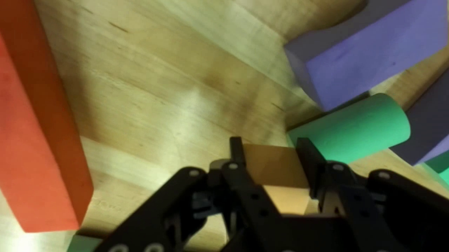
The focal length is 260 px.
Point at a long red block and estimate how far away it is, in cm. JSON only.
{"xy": [27, 157], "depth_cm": 14.7}
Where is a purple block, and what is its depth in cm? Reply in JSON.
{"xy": [379, 60], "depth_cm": 14.0}
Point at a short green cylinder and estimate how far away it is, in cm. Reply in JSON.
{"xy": [354, 128], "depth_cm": 16.9}
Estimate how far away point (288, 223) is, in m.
0.09
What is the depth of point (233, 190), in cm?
10.0
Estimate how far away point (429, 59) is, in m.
0.19
